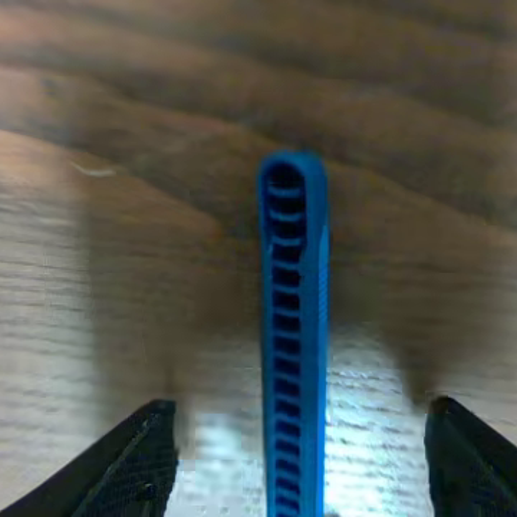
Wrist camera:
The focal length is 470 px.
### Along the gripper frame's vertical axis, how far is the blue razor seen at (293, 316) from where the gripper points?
up 0.021 meters

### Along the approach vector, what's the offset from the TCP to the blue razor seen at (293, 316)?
0.007 meters

